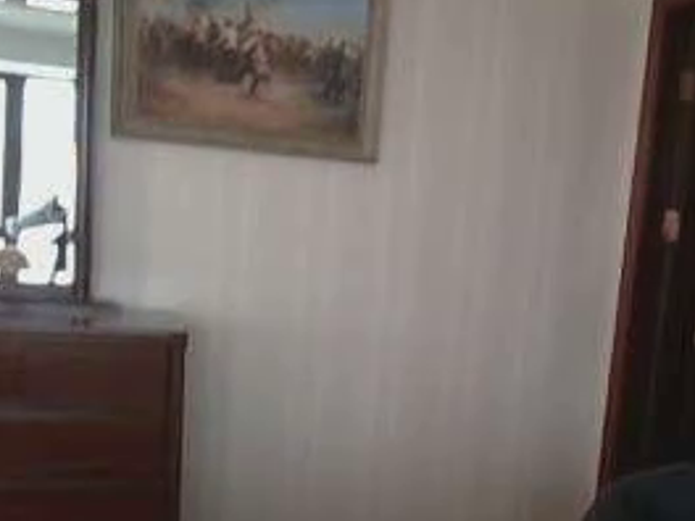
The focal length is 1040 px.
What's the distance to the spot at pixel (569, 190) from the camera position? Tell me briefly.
Approximately 12.0 ft.
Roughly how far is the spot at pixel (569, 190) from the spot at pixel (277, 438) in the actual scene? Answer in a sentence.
That's roughly 4.4 ft.
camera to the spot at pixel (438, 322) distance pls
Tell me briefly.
11.7 ft.
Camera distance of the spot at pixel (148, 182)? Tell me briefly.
Somewhere near 10.9 ft.
